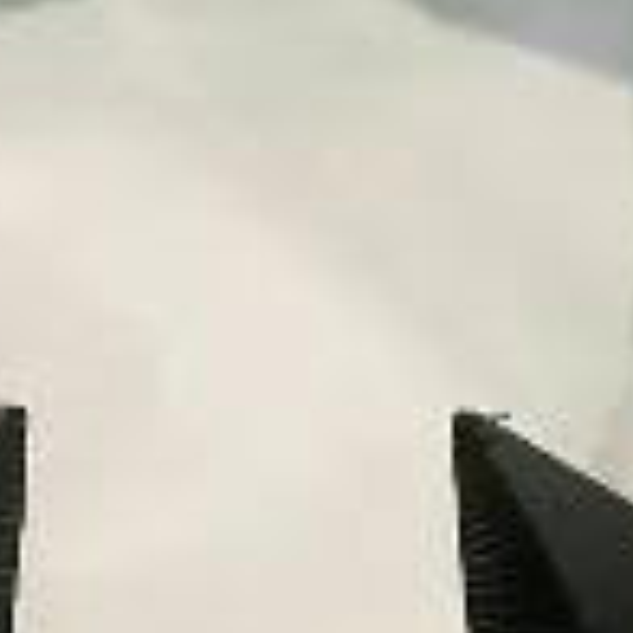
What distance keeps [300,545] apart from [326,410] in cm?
2.9

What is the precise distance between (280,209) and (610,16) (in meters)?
0.085

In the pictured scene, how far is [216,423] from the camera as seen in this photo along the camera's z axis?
328 millimetres

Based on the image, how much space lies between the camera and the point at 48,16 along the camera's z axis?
1.104ft

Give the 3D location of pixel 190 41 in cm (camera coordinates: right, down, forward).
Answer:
(-2.8, -6.0, 33.7)

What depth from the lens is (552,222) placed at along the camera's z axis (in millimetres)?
341

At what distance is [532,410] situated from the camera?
339mm

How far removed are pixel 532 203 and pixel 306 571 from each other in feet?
0.306

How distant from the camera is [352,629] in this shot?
335mm

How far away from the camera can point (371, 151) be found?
33.5 cm

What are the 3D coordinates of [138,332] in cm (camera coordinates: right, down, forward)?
(-3.8, 0.3, 32.8)

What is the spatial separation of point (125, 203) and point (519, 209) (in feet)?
0.281

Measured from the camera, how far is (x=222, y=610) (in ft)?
1.087

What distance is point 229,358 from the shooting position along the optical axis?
1.074 ft

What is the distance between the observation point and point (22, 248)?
1.070 feet

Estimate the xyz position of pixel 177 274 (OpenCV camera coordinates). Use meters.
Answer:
(-0.029, -0.009, 0.326)
